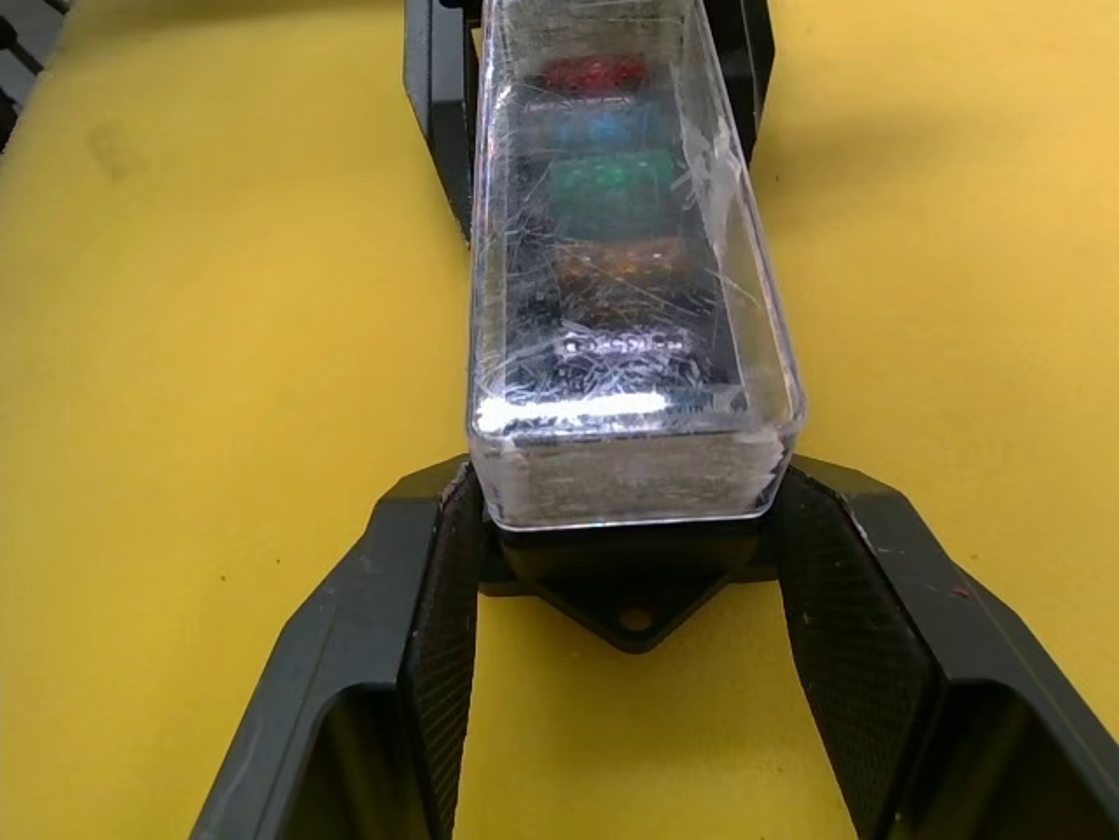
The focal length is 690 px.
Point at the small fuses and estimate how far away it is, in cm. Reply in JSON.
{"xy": [604, 175], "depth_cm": 10.3}
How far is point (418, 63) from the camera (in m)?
0.14
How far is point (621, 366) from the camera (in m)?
0.08
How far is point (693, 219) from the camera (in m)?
0.10
